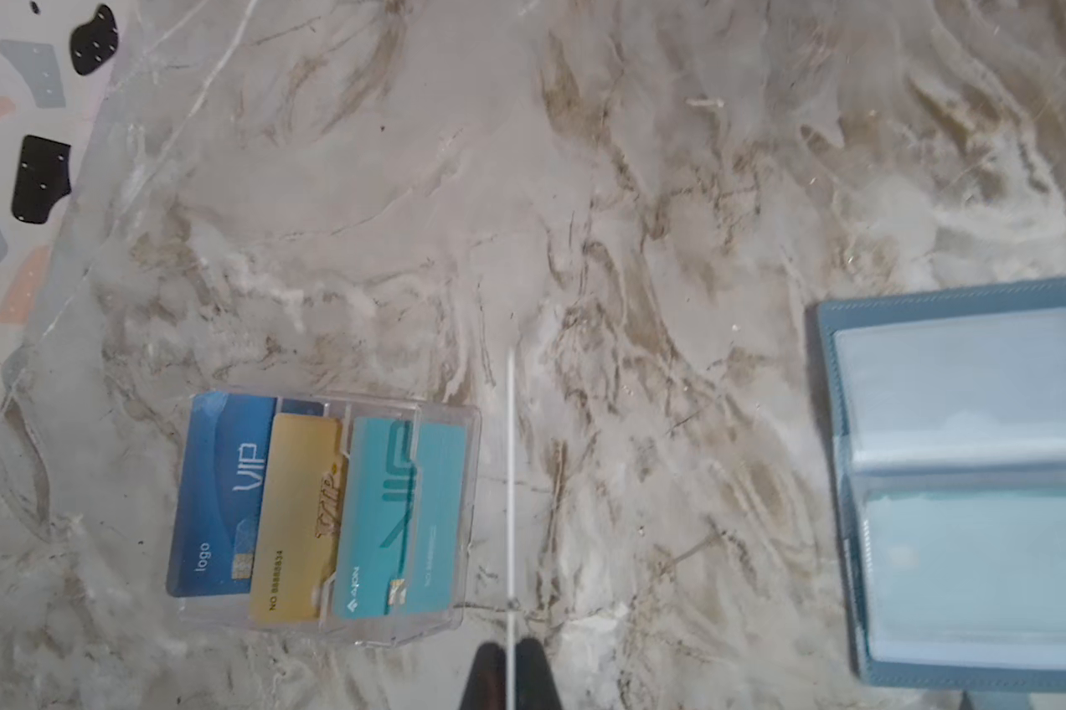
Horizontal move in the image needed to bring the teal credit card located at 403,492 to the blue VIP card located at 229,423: left.
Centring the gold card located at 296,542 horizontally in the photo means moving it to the right.
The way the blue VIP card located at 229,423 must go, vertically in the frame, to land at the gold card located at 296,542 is down.
